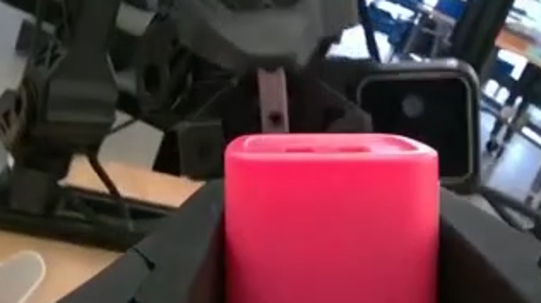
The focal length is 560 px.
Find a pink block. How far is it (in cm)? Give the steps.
Position in the image: (332, 197)
Endpoints: (226, 269), (435, 269)
Apparent size = 435 − 226 = 209 px
Real size ≈ 3.1 cm
Depth = focal length × real size / apparent size = 560 × 3.1 / 209 = 8.3 cm
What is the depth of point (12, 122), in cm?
50.7
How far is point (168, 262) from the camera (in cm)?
7.1
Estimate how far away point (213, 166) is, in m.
0.219
